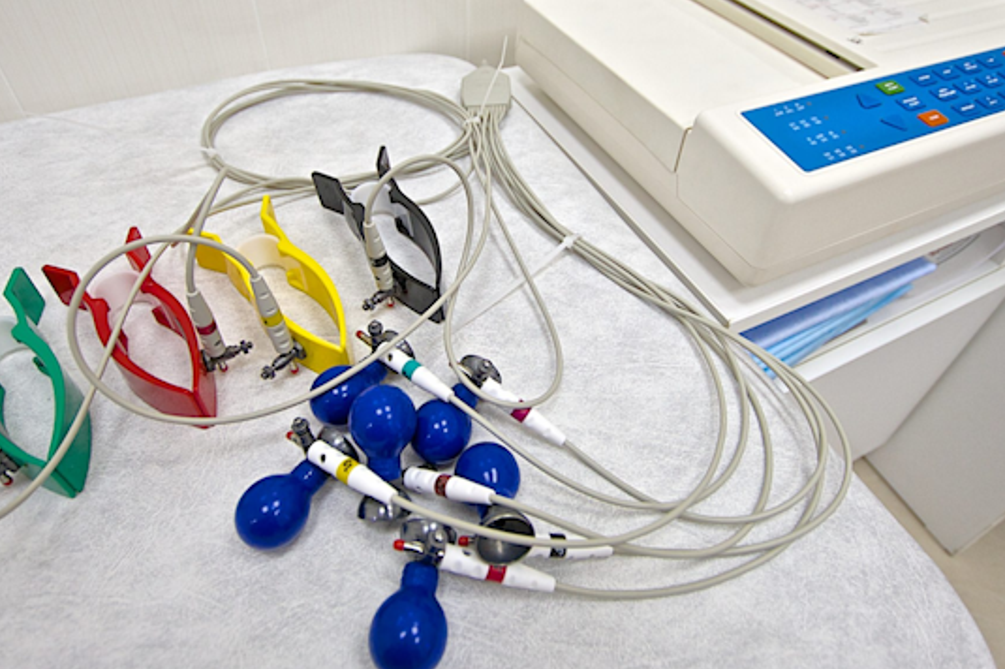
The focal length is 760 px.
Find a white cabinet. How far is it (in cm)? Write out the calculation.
Position in the image: (883, 339)
Edge pixels: (523, 108), (990, 311)
Size in pixels = √((990 - 523)² + (311 - 108)²) = 509 px
True size ≈ 44.2 cm
Depth = focal length · true size / size in pixels = 760 · 44.2 / 509 = 66.0 cm
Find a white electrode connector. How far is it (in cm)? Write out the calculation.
Position in the image: (494, 572)
Edge pixels: (444, 559), (556, 585)
Size in pixels = √((556 - 444)² + (585 - 559)²) = 115 px
True size ≈ 5.3 cm
Depth = focal length · true size / size in pixels = 760 · 5.3 / 115 = 35.0 cm
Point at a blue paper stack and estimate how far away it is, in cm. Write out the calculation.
Position in the image: (834, 312)
Edge pixels: (763, 348), (934, 265)
Size in pixels = √((934 - 763)² + (348 - 265)²) = 190 px
True size ≈ 13.9 cm
Depth = focal length · true size / size in pixels = 760 · 13.9 / 190 = 55.6 cm
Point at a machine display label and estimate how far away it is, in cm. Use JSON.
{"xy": [930, 100], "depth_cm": 47.7}
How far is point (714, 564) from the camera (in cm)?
36.8
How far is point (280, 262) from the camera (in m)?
0.494
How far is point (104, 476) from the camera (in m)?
0.388
